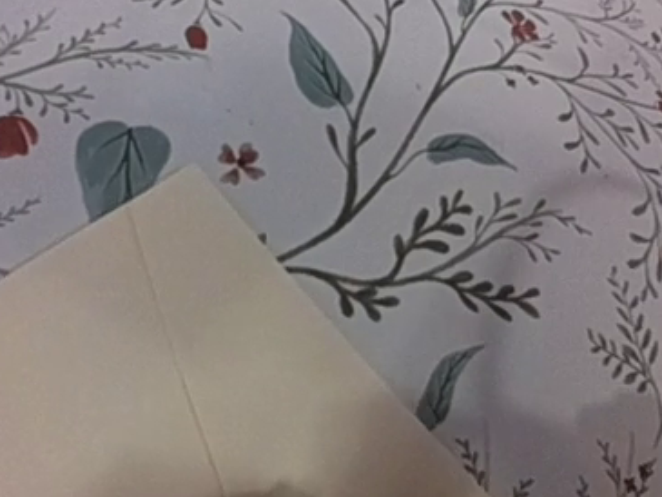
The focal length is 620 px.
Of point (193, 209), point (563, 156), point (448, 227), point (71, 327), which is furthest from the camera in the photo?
point (563, 156)

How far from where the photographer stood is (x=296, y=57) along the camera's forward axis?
0.498 feet

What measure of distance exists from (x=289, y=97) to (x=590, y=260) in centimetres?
9.0

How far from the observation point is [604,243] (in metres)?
0.163

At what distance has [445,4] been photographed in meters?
0.188

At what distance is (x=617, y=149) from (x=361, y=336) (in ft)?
0.393

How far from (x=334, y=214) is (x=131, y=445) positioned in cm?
6.5

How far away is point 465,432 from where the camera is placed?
0.121 metres

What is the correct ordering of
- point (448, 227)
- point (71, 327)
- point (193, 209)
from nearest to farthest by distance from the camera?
point (71, 327) → point (193, 209) → point (448, 227)

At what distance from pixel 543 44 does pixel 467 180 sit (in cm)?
8.1

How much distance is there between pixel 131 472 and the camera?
0.094m

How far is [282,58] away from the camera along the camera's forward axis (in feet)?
0.491

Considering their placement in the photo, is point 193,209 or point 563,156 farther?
point 563,156

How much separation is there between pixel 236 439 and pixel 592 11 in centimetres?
22.0

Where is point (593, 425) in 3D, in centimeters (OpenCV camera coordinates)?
(6.2, 4.2, 13.3)

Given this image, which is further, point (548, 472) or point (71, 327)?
point (548, 472)

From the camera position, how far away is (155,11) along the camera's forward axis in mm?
142

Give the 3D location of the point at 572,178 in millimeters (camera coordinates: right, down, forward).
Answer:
(70, -20, 171)

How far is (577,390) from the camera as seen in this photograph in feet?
0.446

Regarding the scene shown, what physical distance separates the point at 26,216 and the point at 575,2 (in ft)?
0.719

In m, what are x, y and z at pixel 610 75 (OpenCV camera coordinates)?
(0.104, -0.064, 0.208)

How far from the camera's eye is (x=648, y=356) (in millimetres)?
150

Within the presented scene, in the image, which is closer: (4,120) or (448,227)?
(4,120)
